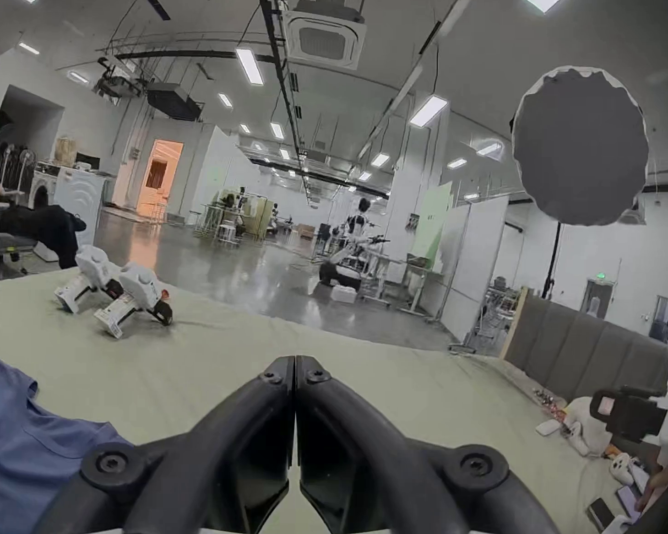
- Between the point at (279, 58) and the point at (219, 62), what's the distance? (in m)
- It comes to 2.82 metres.
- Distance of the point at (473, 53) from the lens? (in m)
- Close to 3.21 metres.
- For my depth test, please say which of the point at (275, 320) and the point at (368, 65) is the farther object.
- I'd go with the point at (368, 65).
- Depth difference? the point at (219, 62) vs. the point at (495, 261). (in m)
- 2.15 metres, approximately.
